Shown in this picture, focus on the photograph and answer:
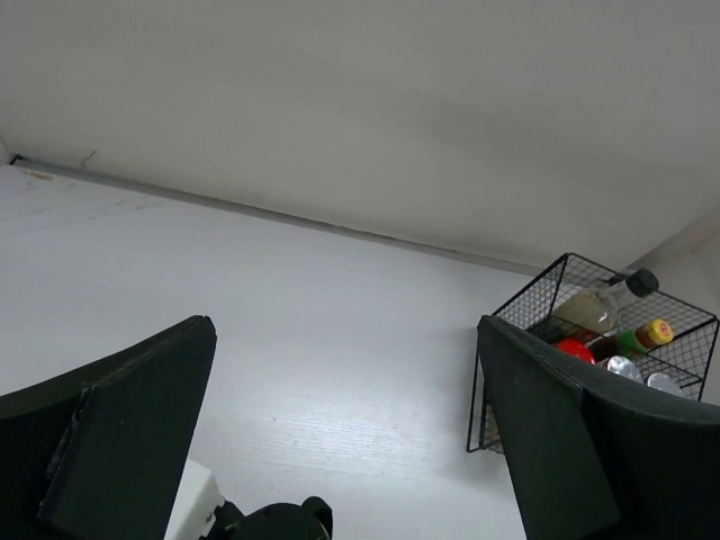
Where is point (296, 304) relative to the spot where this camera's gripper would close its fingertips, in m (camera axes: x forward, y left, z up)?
(0.535, 0.098, -0.027)

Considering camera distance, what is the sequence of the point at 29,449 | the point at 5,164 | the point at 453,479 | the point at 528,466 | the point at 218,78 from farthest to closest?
the point at 5,164, the point at 453,479, the point at 218,78, the point at 528,466, the point at 29,449

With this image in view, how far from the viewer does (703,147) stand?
66.1 centimetres

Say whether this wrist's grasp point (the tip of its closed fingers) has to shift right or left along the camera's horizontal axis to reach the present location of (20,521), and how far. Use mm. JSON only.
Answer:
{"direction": "left", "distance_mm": 48}

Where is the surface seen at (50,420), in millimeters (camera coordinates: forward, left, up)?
(71, 51, -24)

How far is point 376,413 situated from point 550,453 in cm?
56.2

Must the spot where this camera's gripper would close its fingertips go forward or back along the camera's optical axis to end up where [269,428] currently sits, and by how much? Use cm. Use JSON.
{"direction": "forward", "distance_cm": 42.7}

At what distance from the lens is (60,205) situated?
645 mm

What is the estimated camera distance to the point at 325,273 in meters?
0.731

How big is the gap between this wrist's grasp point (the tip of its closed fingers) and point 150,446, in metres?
0.068

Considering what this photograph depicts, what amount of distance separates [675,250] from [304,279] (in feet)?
2.466

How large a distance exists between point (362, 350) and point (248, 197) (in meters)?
0.319

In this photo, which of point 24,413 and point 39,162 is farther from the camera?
point 39,162

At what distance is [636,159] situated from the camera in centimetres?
67.9

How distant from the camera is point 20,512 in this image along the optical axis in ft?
0.221

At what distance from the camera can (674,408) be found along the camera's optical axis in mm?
69

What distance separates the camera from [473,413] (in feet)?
2.240

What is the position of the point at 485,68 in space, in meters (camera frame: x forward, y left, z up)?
(0.550, -0.154, 0.262)

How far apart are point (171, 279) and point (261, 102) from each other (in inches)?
11.11

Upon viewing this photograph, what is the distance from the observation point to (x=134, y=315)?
59.6 centimetres

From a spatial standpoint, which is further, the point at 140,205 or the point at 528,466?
the point at 140,205

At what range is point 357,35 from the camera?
51.5 cm

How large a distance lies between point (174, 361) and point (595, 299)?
601mm

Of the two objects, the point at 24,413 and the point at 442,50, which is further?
the point at 442,50

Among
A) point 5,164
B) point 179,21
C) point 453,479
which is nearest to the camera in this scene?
point 179,21

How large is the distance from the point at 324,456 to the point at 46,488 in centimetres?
54.9

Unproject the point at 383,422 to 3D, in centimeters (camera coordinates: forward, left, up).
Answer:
(63.0, -2.8, -20.9)
